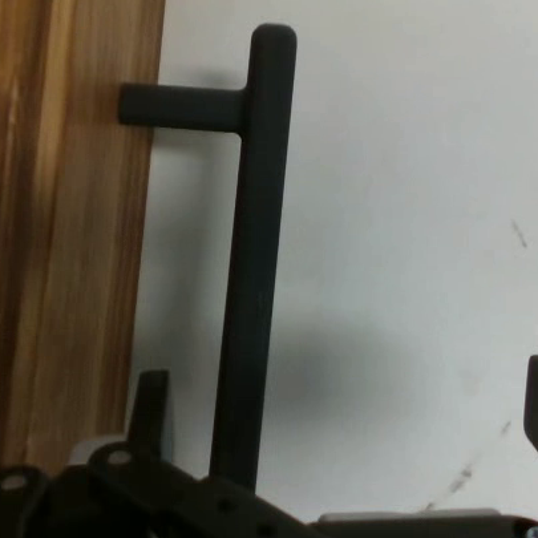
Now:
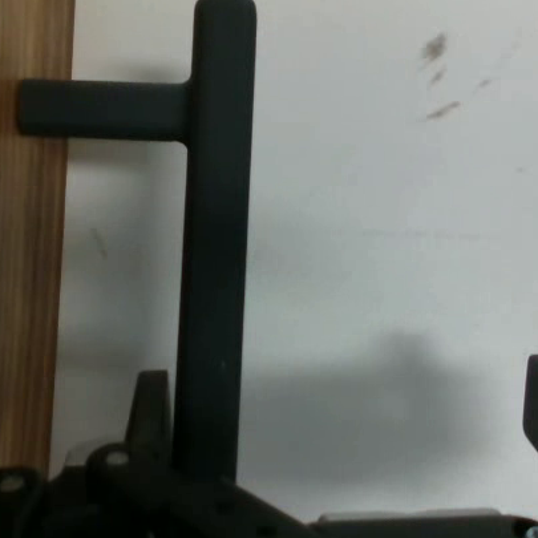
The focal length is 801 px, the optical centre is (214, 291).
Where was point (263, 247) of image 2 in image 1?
out of view
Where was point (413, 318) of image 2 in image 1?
out of view
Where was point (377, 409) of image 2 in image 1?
out of view
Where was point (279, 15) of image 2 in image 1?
out of view
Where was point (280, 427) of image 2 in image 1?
out of view
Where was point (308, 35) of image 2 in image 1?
out of view
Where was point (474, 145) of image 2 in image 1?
out of view
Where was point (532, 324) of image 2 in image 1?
out of view
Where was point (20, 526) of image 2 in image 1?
on the gripper
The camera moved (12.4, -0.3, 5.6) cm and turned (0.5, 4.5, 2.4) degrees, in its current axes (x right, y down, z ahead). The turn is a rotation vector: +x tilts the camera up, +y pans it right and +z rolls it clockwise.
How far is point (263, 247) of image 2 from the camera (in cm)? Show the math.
In image 1: out of view, so can't triangulate
Depth ≈ 24.7 cm
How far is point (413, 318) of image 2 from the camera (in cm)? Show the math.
In image 1: out of view, so can't triangulate
Depth ≈ 24.4 cm
